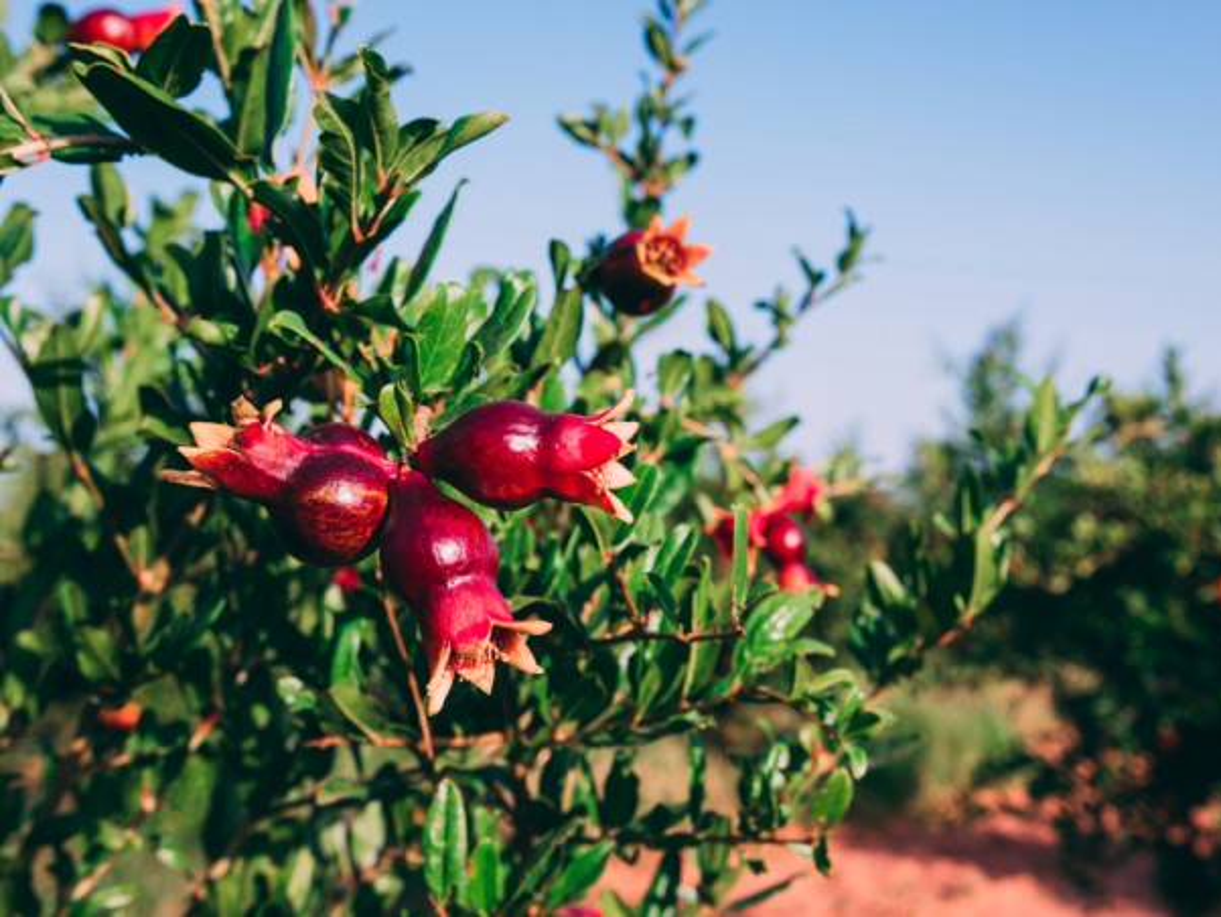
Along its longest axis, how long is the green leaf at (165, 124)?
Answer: 0.053 meters
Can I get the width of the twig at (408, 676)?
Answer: 0.003 meters
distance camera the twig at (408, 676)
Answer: 0.471 meters
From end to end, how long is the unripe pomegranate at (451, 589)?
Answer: 0.060 meters
